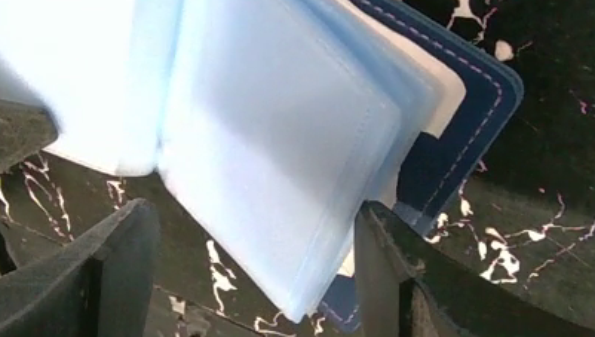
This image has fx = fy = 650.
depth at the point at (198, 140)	0.18 metres
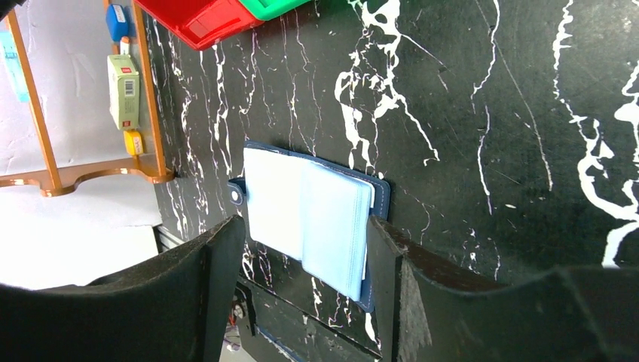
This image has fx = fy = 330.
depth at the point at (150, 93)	0.49 metres
